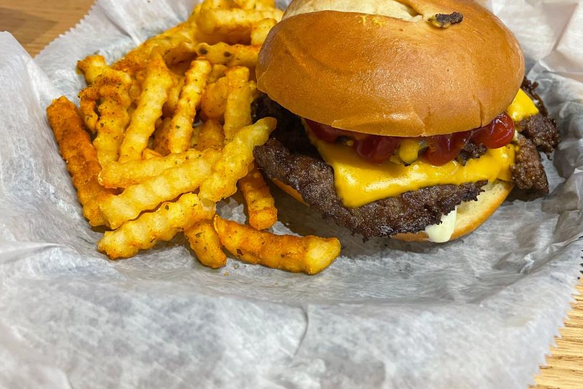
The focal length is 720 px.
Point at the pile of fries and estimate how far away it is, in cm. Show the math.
Pixel: (182, 142)
Edge pixels: (162, 33), (206, 265)
Apparent size = sqrt((206 - 162)^2 + (265 - 33)^2) = 236 px
Actual size ≈ 10.0 cm
Distance from the camera = focal length * actual size / apparent size = 720 * 10.0 / 236 = 30.5 cm
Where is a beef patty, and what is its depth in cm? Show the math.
Pixel: (397, 209)
Edge pixels: (257, 163), (545, 182)
Apparent size = sqrt((545 - 257)^2 + (182 - 163)^2) = 289 px
Actual size ≈ 11.4 cm
Distance from the camera = focal length * actual size / apparent size = 720 * 11.4 / 289 = 28.4 cm
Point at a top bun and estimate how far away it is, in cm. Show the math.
Pixel: (389, 58)
Edge pixels: (262, 48), (522, 70)
Apparent size = sqrt((522 - 262)^2 + (70 - 48)^2) = 261 px
Actual size ≈ 10.0 cm
Distance from the camera = focal length * actual size / apparent size = 720 * 10.0 / 261 = 27.6 cm
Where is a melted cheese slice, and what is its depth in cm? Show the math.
Pixel: (419, 172)
Edge pixels: (335, 182), (514, 148)
Apparent size = sqrt((514 - 335)^2 + (182 - 148)^2) = 182 px
Actual size ≈ 7.3 cm
Distance from the camera = focal length * actual size / apparent size = 720 * 7.3 / 182 = 28.9 cm
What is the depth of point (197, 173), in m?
0.28
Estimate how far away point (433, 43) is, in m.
0.27
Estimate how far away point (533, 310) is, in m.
0.24
